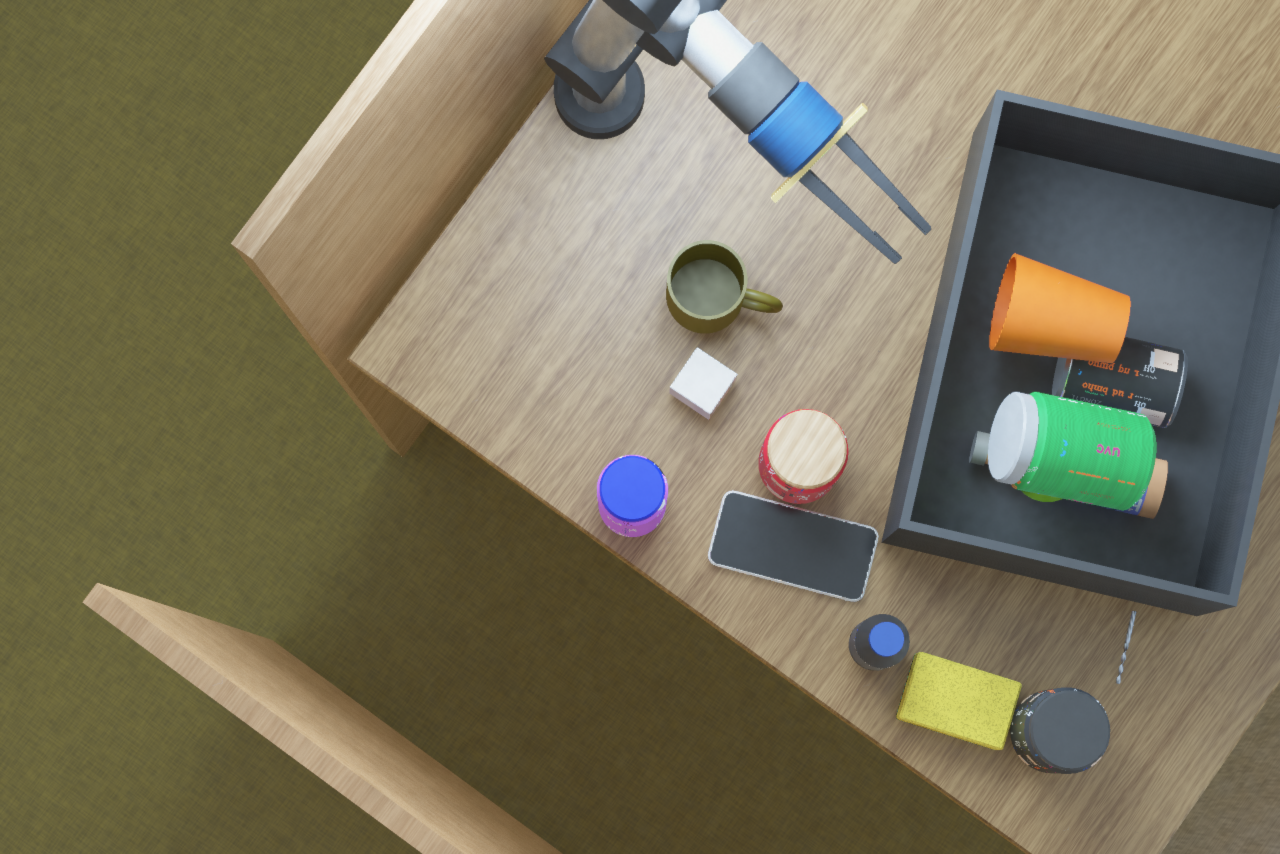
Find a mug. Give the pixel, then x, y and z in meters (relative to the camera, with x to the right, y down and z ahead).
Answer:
(711,288), at (0.067, -0.130, 2.598)

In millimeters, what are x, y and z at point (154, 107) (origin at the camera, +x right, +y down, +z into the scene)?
(-615, -405, 3508)

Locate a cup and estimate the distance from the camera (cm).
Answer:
(1057, 314), 245.3 cm

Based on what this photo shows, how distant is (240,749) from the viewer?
3412 mm

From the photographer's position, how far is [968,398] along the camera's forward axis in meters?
2.588

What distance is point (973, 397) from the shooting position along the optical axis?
2.588 metres

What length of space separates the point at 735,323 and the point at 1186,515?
1.497 ft

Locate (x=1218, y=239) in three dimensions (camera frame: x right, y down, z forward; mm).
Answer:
(545, -177, 2606)

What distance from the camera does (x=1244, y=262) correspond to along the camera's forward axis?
2.604m

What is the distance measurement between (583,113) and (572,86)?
0.376ft

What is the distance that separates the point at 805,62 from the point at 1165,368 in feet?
1.471

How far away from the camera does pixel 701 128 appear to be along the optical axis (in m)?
2.620

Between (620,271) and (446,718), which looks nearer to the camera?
(620,271)

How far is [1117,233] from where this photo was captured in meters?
2.607

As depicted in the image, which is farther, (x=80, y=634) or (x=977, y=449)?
(x=80, y=634)

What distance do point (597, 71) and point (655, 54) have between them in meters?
0.140

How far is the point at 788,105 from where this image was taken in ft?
7.387

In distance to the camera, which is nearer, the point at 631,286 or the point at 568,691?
the point at 631,286

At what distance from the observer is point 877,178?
7.498 ft
